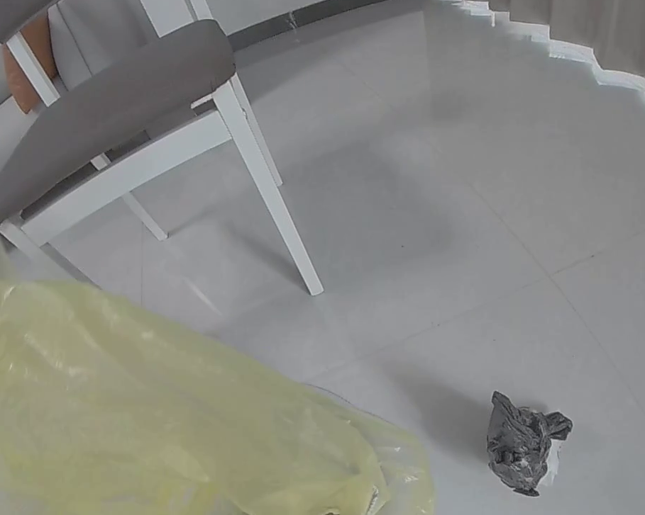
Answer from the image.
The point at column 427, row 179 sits 824 mm from the camera.
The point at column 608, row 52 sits 903 mm from the camera.
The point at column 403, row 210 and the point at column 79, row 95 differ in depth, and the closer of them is the point at column 79, row 95.
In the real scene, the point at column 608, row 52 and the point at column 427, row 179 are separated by 805 mm, point to point.
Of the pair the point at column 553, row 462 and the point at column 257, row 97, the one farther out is the point at column 257, row 97.
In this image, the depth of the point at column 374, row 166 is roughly 898 mm.
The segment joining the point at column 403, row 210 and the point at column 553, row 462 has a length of 557 mm.
